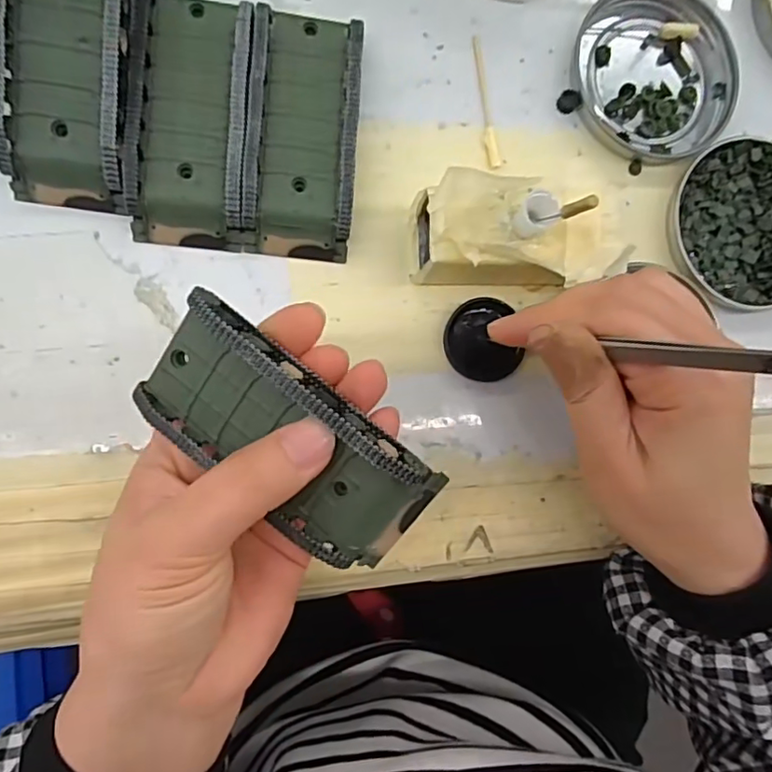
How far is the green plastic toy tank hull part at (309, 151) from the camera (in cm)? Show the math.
Edge pixels: (322, 19), (300, 259)
True size ≈ 9.9 cm
Size in the image = √((322 - 300)² + (259 - 19)²) = 241 px
Focal length ≈ 570 px
Depth = focal length · true size / size in the image = 570 · 9.9 / 241 = 23.4 cm
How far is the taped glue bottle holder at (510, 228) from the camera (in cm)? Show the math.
Edge pixels: (414, 244), (633, 247)
True size ≈ 9.1 cm
Size in the image = √((633 - 414)² + (247 - 244)²) = 219 px
Depth = focal length · true size / size in the image = 570 · 9.1 / 219 = 23.7 cm
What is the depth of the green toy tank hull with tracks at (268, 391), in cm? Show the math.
Edge pixels: (165, 349), (402, 535)
True size ≈ 9.7 cm
Size in the image = √((402 - 165)² + (535 - 349)²) = 301 px
Depth = focal length · true size / size in the image = 570 · 9.7 / 301 = 18.4 cm
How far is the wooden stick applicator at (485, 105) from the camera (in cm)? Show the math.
Edge pixels: (472, 36), (497, 170)
True size ≈ 6.1 cm
Size in the image = √((497 - 472)² + (170 - 36)²) = 136 px
Depth = focal length · true size / size in the image = 570 · 6.1 / 136 = 25.6 cm
